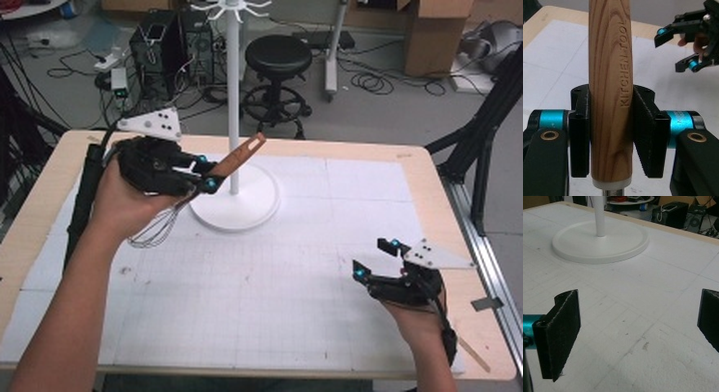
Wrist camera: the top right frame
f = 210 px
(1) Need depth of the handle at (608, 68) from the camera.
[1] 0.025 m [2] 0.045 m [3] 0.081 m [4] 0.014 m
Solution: [3] 0.081 m
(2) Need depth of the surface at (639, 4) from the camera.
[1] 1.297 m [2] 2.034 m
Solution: [2] 2.034 m
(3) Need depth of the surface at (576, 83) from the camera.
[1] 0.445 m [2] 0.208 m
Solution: [1] 0.445 m
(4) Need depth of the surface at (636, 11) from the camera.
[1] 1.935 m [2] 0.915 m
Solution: [1] 1.935 m
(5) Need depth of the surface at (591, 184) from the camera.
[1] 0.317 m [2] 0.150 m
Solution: [1] 0.317 m
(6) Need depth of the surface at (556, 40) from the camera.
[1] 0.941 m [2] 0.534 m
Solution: [2] 0.534 m
